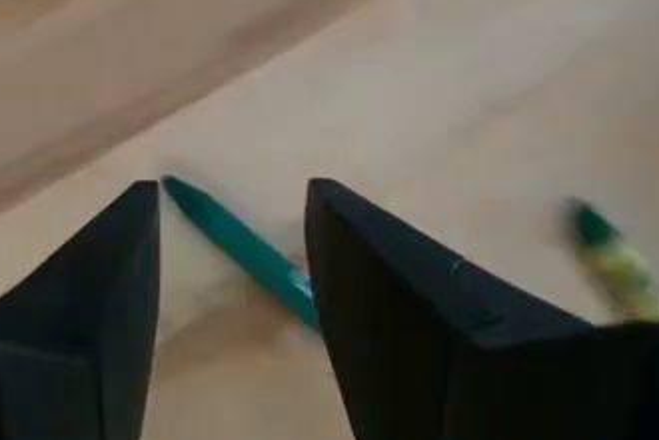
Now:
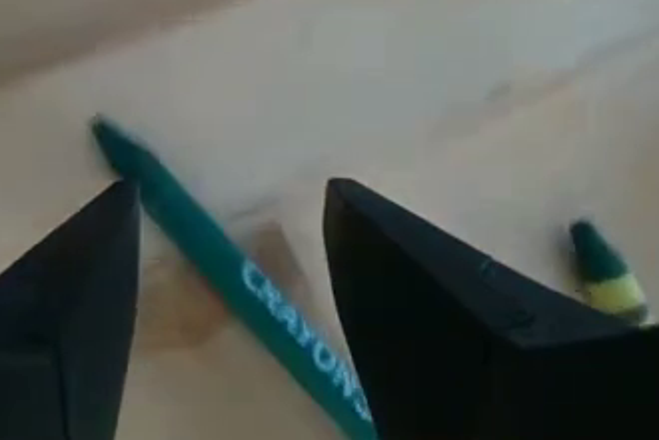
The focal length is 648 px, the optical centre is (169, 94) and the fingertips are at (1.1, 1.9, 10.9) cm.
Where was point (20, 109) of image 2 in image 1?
[104, 176]
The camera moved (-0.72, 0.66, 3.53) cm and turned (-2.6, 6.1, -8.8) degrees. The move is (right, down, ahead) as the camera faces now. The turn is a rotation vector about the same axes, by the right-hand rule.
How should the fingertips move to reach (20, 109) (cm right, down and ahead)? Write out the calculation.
Match in image 1: (104, 176)
Lens distortion: small
Corrected for the turn = (104, 176) rotated by (2.6, -6.1, 8.8) degrees = (24, 131)
Disparity in y = 131 − 109 = 22 px
Pixels from centre = 131 − 94 = 37 px
Depth = (focal length × move down − pixels from centre × move ahead) / disparity = (648 × 0.66 − 37 × 3.53) / 22 = (427.68 − 130.61) / 22 = 297.07 / 22 = 13.5 cm
Right of the camera = (x − centre x) × depth / focal length = (20 − 169) × 13.5 / 648 = -3.1 cm
Down from the camera = (y − centre y) × depth / focal length = (109 − 94) × 13.5 / 648 = 0.3 cm
Offset = (right, down, depth) − fingertips = (-3.1, 0.3, 13.5) − (1.1, 1.9, 10.9) = (-4.2, -1.6, 2.6) cm
Between the fingers? no
